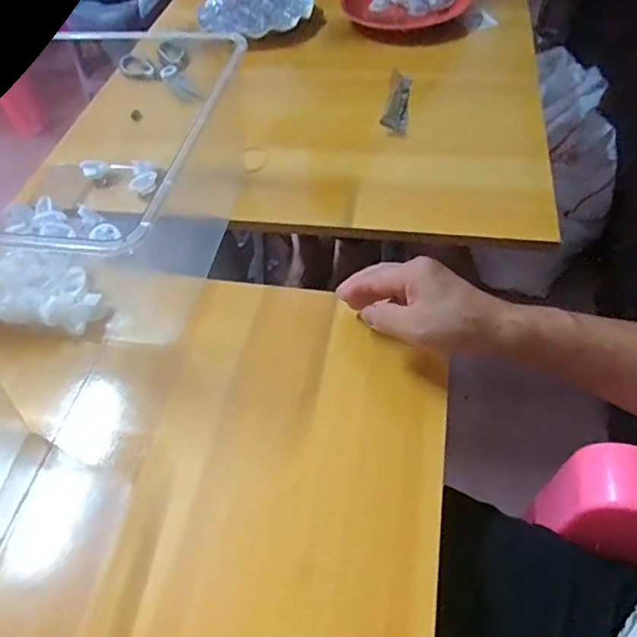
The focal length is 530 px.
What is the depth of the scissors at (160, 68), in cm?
75.0
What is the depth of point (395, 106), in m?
0.659
